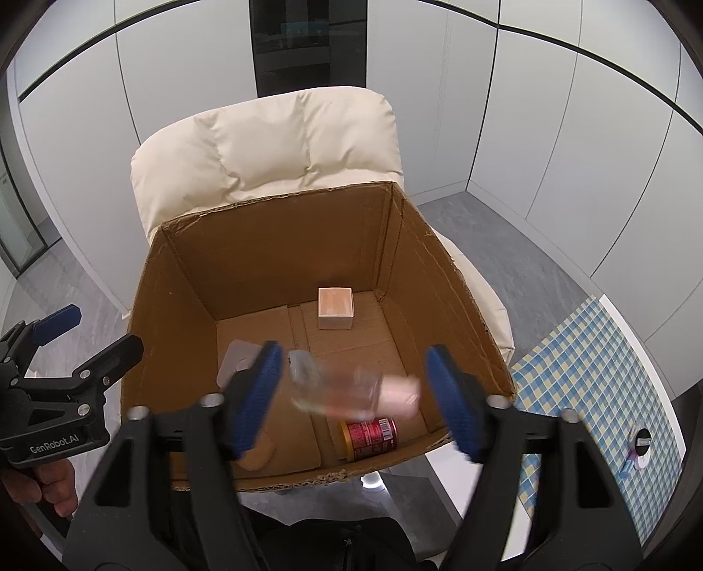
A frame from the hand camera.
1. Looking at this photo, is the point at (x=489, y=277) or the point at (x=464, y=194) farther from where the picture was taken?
Farther: the point at (x=464, y=194)
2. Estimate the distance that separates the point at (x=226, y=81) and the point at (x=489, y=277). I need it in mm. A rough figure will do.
Just about 1187 millimetres.
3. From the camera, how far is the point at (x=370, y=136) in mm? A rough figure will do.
I'd estimate 441 millimetres.
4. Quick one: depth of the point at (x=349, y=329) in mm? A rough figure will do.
Around 420 millimetres.
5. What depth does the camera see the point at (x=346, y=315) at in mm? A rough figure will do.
I'd say 385 millimetres.
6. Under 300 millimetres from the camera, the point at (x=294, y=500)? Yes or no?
No.
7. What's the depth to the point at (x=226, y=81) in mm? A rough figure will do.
Its depth is about 544 millimetres.
